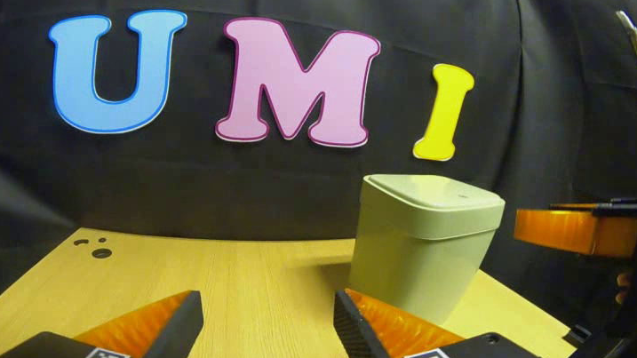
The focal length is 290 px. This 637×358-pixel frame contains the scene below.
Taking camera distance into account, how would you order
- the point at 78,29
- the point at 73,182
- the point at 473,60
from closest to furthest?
1. the point at 78,29
2. the point at 73,182
3. the point at 473,60

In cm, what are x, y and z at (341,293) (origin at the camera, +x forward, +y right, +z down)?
(14.6, 1.5, 7.2)

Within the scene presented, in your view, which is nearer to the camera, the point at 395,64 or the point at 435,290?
the point at 435,290

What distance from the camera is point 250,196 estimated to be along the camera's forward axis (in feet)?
1.978

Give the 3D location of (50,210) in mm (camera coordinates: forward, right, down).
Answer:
(458, -642, 98)

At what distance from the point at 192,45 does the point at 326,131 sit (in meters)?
0.334

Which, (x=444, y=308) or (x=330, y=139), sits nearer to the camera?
(x=444, y=308)

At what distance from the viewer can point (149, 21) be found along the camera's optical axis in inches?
15.69

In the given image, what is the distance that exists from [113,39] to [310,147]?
0.488 m

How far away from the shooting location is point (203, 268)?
549 mm

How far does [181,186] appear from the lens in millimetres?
546

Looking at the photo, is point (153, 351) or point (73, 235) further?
point (73, 235)

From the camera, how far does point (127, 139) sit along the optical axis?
47.2 cm

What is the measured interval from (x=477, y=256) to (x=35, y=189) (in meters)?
0.907

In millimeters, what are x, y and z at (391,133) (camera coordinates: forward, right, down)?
(626, 168, -114)

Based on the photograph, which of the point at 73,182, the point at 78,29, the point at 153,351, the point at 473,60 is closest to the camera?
the point at 153,351

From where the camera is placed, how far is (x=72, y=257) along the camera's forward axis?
0.450 m

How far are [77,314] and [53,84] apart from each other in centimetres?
52.5

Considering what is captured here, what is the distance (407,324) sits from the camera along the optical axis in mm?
110

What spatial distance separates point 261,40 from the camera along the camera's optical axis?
0.479 meters

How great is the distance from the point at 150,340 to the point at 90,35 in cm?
61.4

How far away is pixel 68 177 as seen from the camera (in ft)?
1.472

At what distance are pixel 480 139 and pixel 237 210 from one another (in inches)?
26.53
